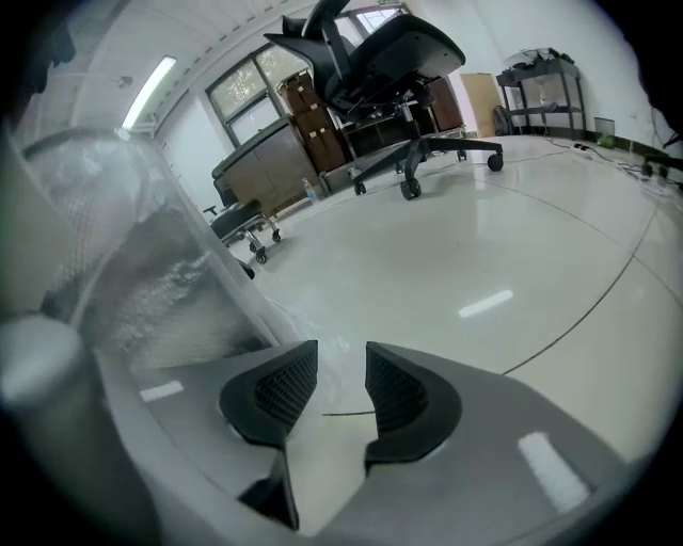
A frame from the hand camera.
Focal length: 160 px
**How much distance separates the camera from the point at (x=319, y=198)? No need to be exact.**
Roughly 1.27 meters.

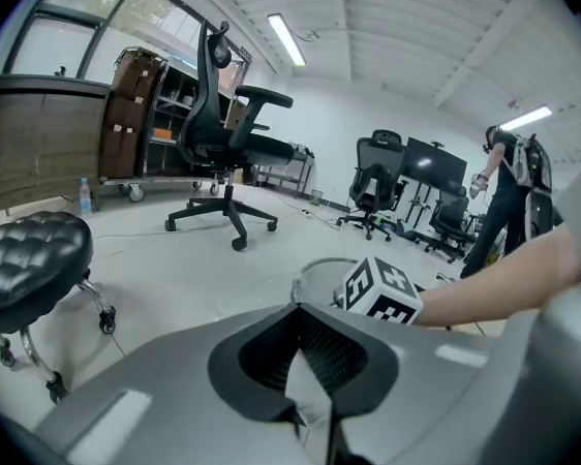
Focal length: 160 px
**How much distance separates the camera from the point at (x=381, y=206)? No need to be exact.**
Roughly 1.40 meters.

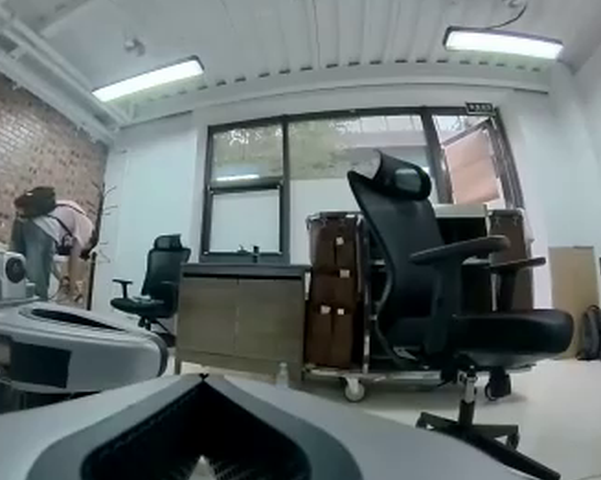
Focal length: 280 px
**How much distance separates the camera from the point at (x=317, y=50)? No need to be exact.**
Roughly 2.59 meters.

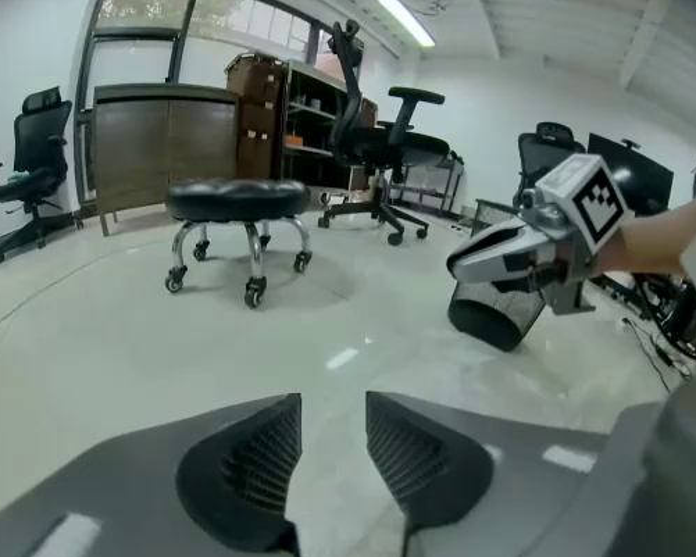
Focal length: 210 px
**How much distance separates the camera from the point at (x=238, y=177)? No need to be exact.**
Roughly 1.19 meters.

